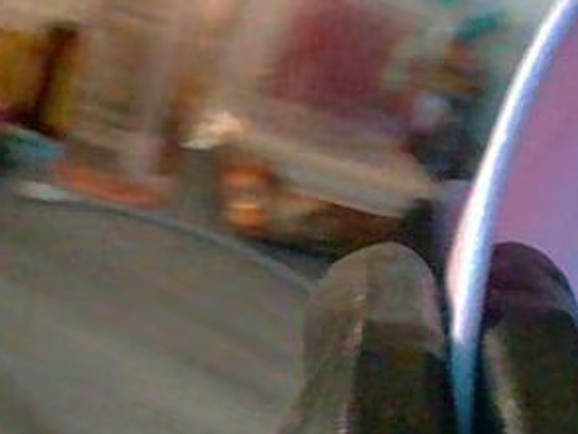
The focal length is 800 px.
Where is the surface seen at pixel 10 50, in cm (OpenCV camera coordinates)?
(-18.2, -11.0, 55.1)

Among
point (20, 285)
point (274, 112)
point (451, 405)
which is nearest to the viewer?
point (451, 405)

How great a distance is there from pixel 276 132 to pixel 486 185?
1.491 feet

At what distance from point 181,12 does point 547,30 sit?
1.425 ft

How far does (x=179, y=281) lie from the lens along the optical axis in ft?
1.49

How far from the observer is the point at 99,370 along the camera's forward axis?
34.0 cm

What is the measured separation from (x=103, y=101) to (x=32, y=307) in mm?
181

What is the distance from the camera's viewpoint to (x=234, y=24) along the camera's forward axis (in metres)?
0.50

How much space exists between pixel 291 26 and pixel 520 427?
1.607 ft

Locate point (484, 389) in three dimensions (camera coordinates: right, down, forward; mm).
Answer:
(17, 15, 66)

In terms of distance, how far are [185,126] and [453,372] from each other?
454mm

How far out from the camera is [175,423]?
318mm

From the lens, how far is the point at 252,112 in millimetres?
535

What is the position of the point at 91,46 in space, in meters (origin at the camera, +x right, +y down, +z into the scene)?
(-0.118, -0.104, 0.502)

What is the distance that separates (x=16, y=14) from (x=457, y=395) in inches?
21.29

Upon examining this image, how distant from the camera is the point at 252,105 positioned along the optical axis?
0.54 metres

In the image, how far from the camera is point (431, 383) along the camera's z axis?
64mm

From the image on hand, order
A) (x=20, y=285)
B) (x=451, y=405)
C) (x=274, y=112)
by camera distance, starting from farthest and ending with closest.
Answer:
1. (x=274, y=112)
2. (x=20, y=285)
3. (x=451, y=405)

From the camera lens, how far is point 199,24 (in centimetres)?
48.5

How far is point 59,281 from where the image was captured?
0.41 m

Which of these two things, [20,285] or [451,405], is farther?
[20,285]
